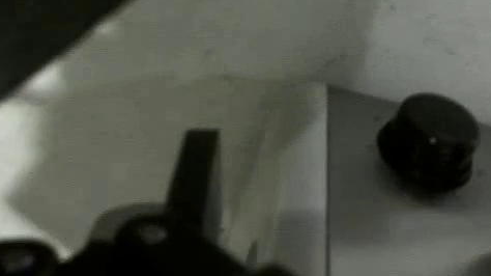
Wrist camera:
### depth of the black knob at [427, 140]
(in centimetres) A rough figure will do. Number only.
21

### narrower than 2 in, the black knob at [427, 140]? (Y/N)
Y

